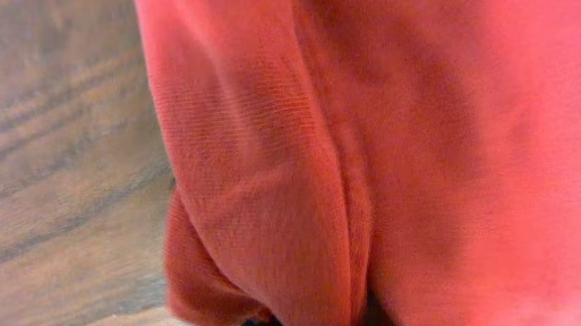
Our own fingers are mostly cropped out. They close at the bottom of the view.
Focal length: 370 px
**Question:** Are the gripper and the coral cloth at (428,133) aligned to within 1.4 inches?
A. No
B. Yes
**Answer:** A.

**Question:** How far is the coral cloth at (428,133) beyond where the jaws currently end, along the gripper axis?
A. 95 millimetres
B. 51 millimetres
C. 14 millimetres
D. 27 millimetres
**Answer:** D.

